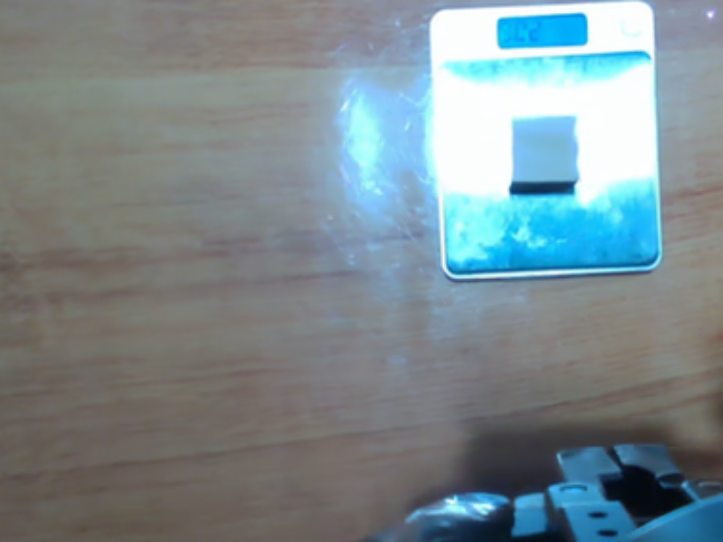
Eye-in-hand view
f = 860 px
1. Measuring x from the photo's centre, increasing to the right, is the scale at (489, 231)'s horizontal error positive or negative?
positive
2. If the image were mistakenly rotated 180 degrees, which side of centre would the blue display land on, left or right?
left
3. If a pan meant to centre the blue display went the wrong way, which edge of the view would the blue display drift toward, right or left?
right
